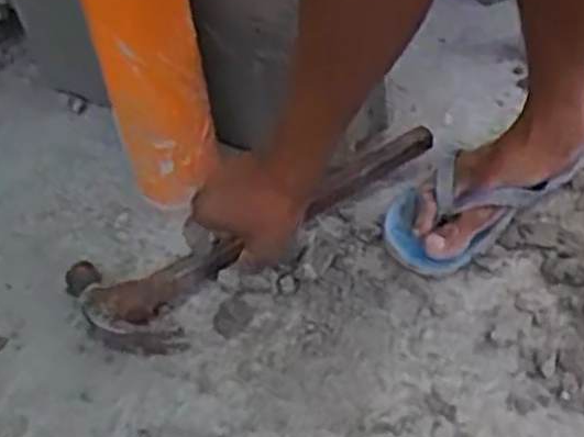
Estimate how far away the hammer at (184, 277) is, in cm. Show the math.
Edges: (66, 288), (434, 141)
Actual span across the line of sight ≈ 35.2 cm
Span in the image = sqrt((434 - 66)^2 + (288 - 141)^2) = 396 px
Focal length ≈ 850 px
Depth = focal length * actual span / span in the image = 850 * 35.2 / 396 = 75.6 cm
